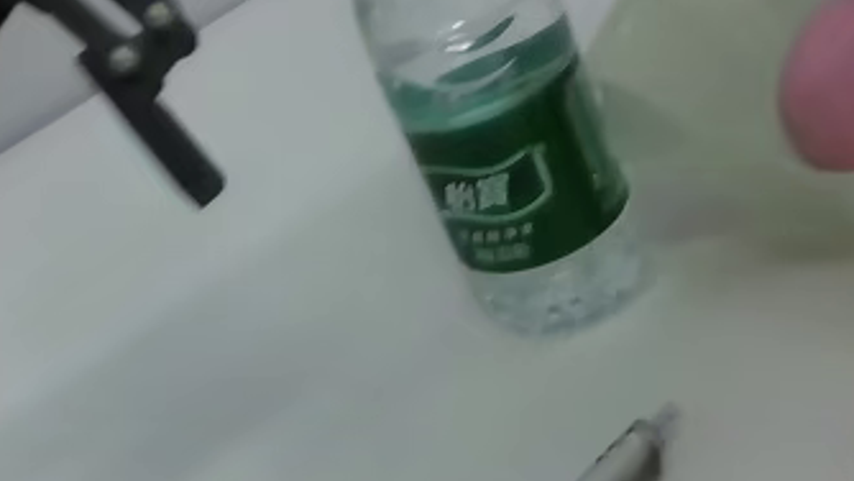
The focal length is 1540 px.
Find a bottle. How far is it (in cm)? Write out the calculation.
Position in the image: (464, 19)
Opposite edges: (382, 81), (562, 9)
Size in the image = √((562 - 382)² + (81 - 9)²) = 194 px
Actual size ≈ 5.6 cm
Distance from the camera = focal length × actual size / size in the image = 1540 × 5.6 / 194 = 44.5 cm
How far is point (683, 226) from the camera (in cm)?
51.9
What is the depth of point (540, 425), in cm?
46.6
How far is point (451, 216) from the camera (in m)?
0.482
